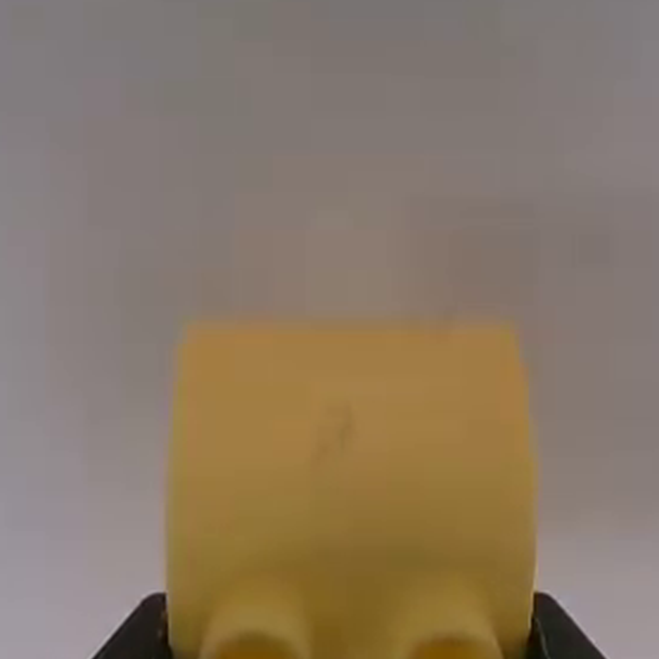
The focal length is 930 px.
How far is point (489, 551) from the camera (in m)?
0.081
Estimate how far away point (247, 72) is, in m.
0.102
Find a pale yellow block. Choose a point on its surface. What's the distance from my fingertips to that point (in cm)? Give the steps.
Where the fingertips would meet: at (335, 650), depth ≈ 9.5 cm
Pale yellow block: at (349, 470), depth ≈ 8.1 cm
Ahead = object depth - fingertip depth = 8.1 - 9.5 = -1.4 cm
Right of the fingertips ≈ 0.1 cm
Down from the fingertips ≈ -2.1 cm
Straight-line distance = √(ahead² + right² + down²) = √((-1.4)² + 0.1² + (-2.1)²) = 2.5 cm
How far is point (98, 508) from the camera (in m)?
0.128
